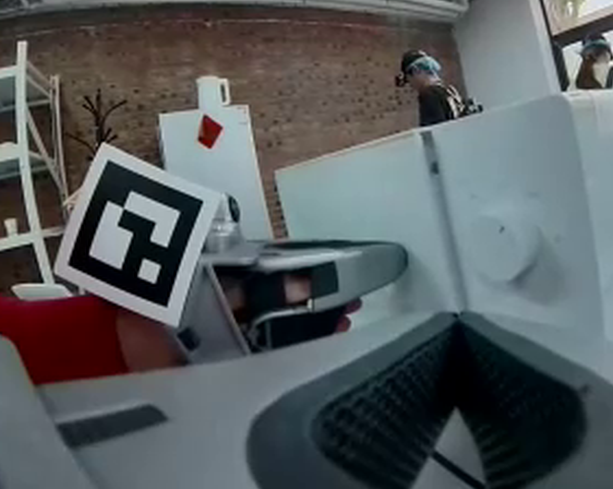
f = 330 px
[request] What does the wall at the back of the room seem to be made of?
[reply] Brick
[request] For this photo, is point x=190, y=252 or point x=286, y=5 closer to the camera?
[reply] point x=190, y=252
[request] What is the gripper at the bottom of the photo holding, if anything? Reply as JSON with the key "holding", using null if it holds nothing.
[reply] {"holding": null}
[request] Quick one: depth of the knob at x=509, y=243 in centimeters? Just the number.
[reply] 13.9
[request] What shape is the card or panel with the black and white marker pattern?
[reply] It is square.
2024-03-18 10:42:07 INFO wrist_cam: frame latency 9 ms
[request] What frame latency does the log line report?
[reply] 9 ms
[request] What's the length of the vector from the knob at x=509, y=243 to point x=275, y=339 in centimeters? Just the number.
[reply] 15.5
[request] Please report the distance between the lens and point x=225, y=142. Answer in centimeters. Just the number.
[reply] 201.9
